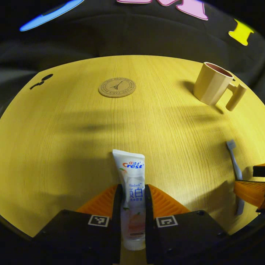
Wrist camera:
Give me the depth of the cup @ 212,87. Answer in a sentence.
Answer:
Relative to the camera, the cup @ 212,87 sits at a depth of 19.7 centimetres.
Estimate the distance between the camera and the spot at pixel 212,163. Answer in a sentence.
Answer:
The estimated depth of the spot at pixel 212,163 from the camera is 16.2 centimetres.
Work out how far the desk @ 64,147 is from the cup @ 212,87. Answer in a sentence.
Answer:
The vector from the desk @ 64,147 to the cup @ 212,87 has a length of 32.6 centimetres.
Camera-wise, the toothpaste @ 132,183 or the desk @ 64,147, which is closer? Answer in a sentence.
Answer:
Between the toothpaste @ 132,183 and the desk @ 64,147, the one closer to the camera is the toothpaste.
